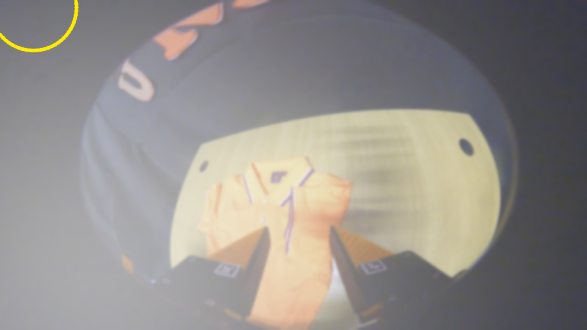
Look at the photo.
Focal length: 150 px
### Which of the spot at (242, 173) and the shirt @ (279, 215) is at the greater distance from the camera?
The spot at (242, 173)

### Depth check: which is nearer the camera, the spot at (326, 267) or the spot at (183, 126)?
The spot at (326, 267)

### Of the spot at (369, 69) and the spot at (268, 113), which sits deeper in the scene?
The spot at (268, 113)

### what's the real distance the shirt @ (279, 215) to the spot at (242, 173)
Around 185 mm

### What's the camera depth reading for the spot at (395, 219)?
Around 193 mm

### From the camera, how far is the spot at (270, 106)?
Around 366 mm

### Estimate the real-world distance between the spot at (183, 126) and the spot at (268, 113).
Around 377 mm

